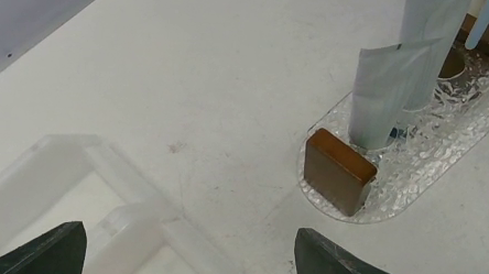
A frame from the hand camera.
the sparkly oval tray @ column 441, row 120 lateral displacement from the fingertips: Right 223 mm.
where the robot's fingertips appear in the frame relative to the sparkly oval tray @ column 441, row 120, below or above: Below.
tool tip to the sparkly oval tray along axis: 221 mm.
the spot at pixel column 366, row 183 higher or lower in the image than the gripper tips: Higher.
